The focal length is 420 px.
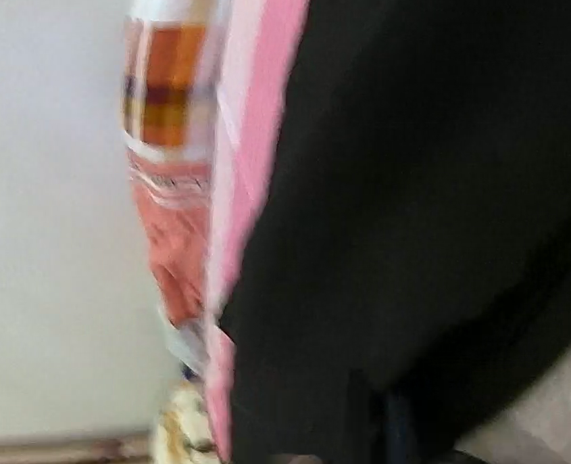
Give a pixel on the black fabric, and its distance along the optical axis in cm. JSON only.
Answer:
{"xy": [509, 120], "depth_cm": 8.0}

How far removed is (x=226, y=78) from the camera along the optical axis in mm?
448

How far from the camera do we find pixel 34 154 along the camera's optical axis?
25.96 inches

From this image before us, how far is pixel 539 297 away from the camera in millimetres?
78

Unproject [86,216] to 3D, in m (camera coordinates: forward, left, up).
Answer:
(0.769, 0.398, 0.039)

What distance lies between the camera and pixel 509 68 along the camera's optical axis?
7.9 cm

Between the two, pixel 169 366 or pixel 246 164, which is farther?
pixel 169 366

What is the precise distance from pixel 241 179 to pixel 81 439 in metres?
1.276

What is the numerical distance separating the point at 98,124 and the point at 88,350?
0.601m

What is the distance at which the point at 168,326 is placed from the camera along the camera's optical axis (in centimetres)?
82.7

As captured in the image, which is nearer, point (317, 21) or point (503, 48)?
point (503, 48)

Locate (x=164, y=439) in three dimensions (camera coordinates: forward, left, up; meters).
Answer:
(0.963, 0.336, -0.520)

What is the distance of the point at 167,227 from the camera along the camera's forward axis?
2.162ft

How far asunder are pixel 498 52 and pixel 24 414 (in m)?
1.449

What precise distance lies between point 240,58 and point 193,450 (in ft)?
2.567

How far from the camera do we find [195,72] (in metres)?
0.500

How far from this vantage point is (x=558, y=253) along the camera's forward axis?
7.4cm

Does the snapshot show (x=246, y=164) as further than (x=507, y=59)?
Yes
